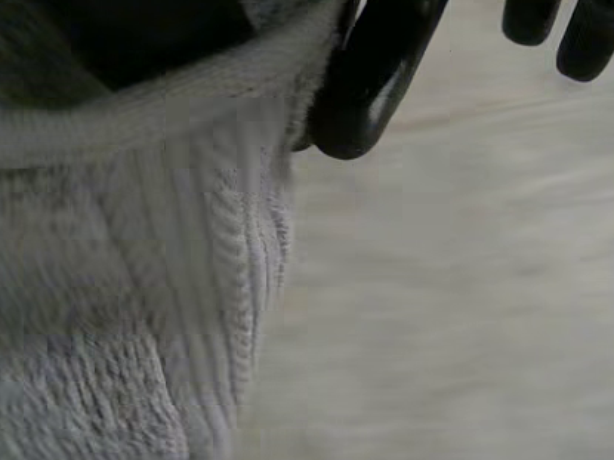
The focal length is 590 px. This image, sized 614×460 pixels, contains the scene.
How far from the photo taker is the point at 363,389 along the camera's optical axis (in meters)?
0.560

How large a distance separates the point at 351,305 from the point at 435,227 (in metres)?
0.134

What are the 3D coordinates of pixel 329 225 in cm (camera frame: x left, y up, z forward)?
(-2.4, 0.5, 62.0)

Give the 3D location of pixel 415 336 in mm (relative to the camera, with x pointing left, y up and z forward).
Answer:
(-110, -107, 587)

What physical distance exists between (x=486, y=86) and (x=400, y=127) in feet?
0.459

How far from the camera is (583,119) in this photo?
0.726 metres

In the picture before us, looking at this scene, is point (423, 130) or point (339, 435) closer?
point (339, 435)

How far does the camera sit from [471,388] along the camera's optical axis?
57.5 centimetres

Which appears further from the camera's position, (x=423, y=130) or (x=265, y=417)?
(x=423, y=130)

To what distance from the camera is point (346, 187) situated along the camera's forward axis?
64.0 cm

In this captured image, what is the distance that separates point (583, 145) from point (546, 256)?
17.2 centimetres

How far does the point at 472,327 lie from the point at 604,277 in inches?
7.04

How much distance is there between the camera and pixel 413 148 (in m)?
0.671

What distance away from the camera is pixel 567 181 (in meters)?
0.686

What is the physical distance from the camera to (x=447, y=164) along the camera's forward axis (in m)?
0.669

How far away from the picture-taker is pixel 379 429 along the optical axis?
0.548 metres

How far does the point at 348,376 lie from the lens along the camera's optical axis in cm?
56.3

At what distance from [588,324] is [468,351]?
14.6 cm

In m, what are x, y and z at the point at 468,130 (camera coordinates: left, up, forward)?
(-0.196, 0.120, 0.692)

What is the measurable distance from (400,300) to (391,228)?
0.264 feet
